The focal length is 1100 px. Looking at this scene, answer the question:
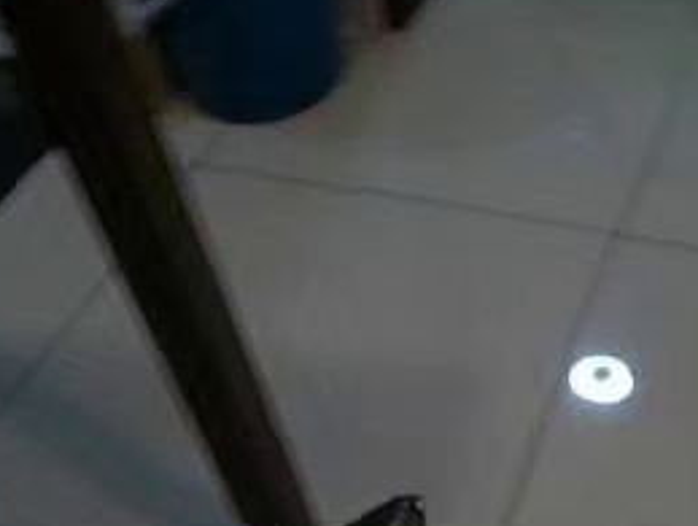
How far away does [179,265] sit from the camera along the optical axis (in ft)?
2.186

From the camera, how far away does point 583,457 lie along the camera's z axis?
0.969 m

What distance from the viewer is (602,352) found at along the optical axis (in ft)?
3.462

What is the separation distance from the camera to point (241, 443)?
76.7cm
